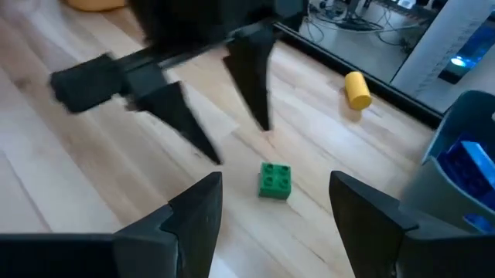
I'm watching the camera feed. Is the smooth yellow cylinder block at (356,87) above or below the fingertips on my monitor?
above
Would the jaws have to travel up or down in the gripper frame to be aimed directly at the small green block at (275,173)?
down
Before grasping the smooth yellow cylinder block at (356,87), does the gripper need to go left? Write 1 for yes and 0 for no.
0
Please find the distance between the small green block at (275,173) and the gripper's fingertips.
around 159 mm
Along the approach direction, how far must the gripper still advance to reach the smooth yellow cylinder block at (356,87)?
around 291 mm
